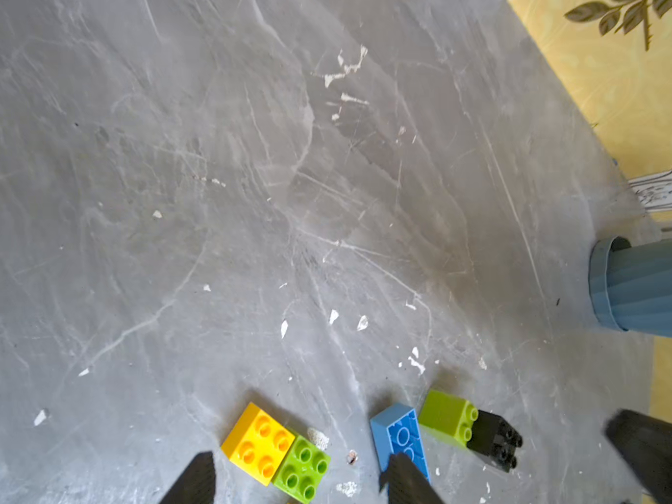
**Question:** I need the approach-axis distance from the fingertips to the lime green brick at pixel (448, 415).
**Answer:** Roughly 13.6 cm.

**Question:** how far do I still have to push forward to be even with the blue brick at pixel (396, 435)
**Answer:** 11.4 cm from the fingertips.

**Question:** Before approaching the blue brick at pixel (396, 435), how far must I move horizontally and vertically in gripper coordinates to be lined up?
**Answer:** In gripper coordinates, pointing the fingers straight at the blue brick at pixel (396, 435) calls for a shift of 7.8 cm right and 12.2 cm down.

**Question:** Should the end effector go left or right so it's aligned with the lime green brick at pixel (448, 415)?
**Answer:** The answer is right.

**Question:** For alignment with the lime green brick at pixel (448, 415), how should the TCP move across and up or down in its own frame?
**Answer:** Move the gripper 12.8 cm right and 12.6 cm down.

